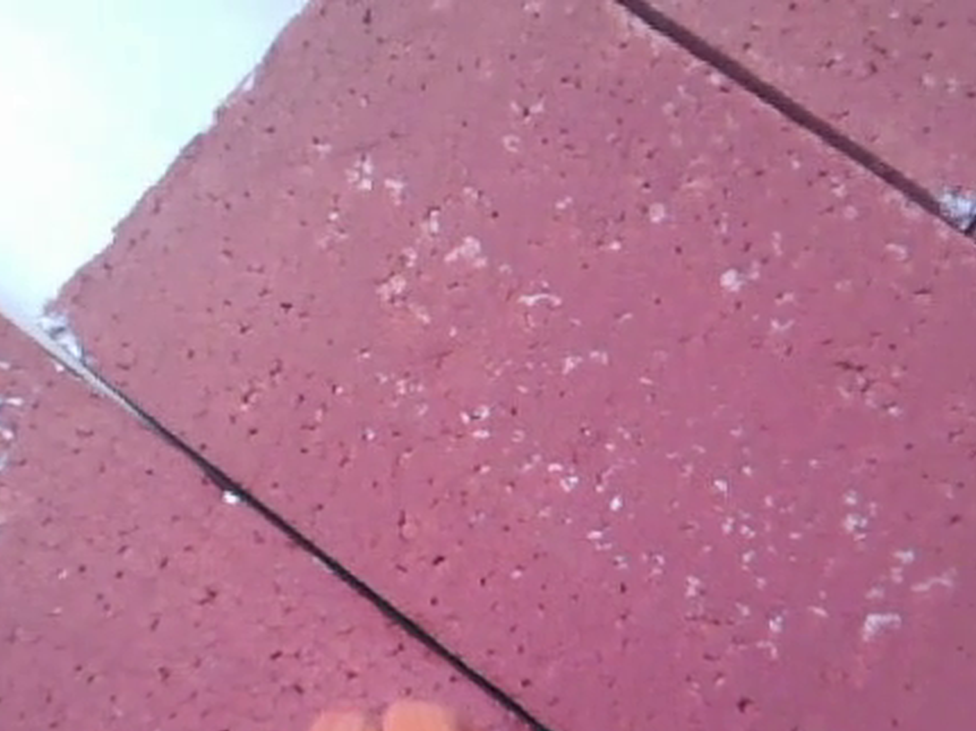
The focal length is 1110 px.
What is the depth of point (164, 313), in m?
0.213
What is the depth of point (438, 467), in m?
0.205
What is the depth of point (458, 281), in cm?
21.1
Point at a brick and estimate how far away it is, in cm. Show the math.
Position in the image: (705, 440)
Edge pixels: (553, 727), (943, 224)
Size in the image = √((943 − 553)² + (727 − 224)²) = 636 px
Real size ≈ 11.7 cm
Depth = focal length × real size ÷ size in the image = 1110 × 11.7 ÷ 636 = 20.4 cm
